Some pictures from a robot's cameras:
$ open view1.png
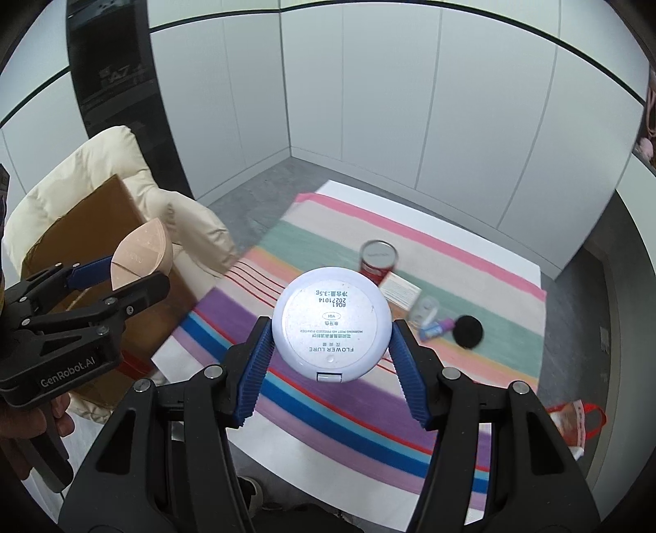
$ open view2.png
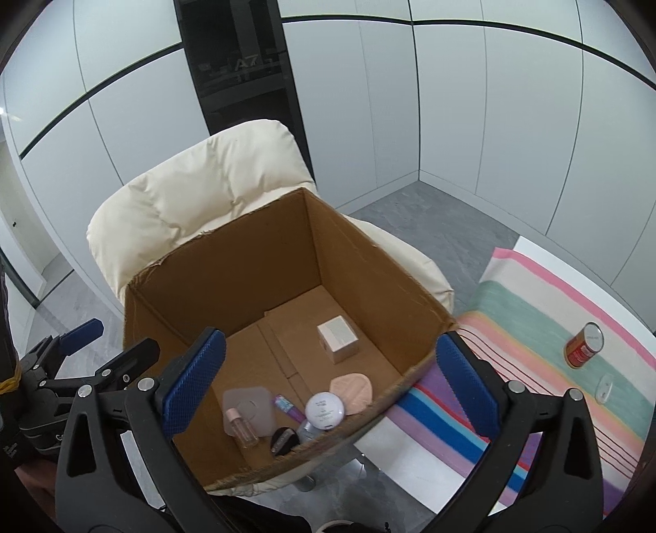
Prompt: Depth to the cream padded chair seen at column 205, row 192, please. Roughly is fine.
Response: Roughly 19 in

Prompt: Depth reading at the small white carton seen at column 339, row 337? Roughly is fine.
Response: Roughly 14 in

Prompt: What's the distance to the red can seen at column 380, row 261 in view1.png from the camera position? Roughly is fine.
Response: Roughly 14 in

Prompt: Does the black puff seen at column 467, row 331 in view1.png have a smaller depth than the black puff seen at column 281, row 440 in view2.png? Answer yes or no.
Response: No

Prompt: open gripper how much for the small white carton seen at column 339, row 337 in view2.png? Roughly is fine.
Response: Roughly 2 in

